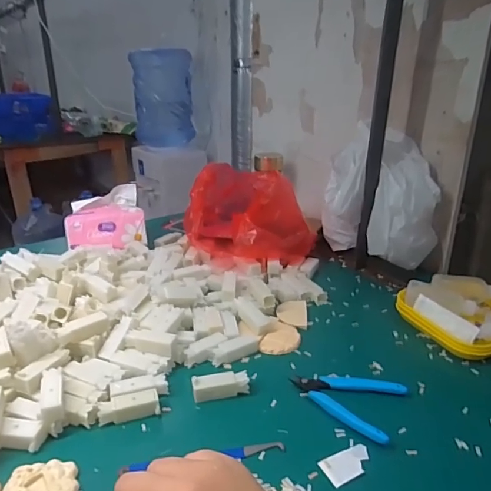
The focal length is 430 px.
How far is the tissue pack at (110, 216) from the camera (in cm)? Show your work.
Endpoints: (64, 218), (144, 218)
True size ≈ 15.4 cm
Size in pixels = 144 − 64 = 80 px
Depth = focal length × true size / size in pixels = 430 × 15.4 / 80 = 82.8 cm
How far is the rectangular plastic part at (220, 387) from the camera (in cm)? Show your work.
Endpoints: (192, 390), (249, 382)
True size ≈ 6.3 cm
Size in pixels = √((249 − 192)² + (390 − 382)²) = 58 px
Depth = focal length × true size / size in pixels = 430 × 6.3 / 58 = 46.7 cm
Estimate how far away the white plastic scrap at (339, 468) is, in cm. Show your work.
Endpoints: (323, 473), (367, 448)
True size ≈ 4.5 cm
Size in pixels = √((367 − 323)² + (473 − 448)²) = 51 px
Depth = focal length × true size / size in pixels = 430 × 4.5 / 51 = 37.9 cm
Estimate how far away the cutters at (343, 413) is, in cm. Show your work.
Endpoints: (291, 379), (407, 393)
True size ≈ 12.6 cm
Size in pixels = √((407 − 291)² + (393 − 379)²) = 117 px
Depth = focal length × true size / size in pixels = 430 × 12.6 / 117 = 46.3 cm
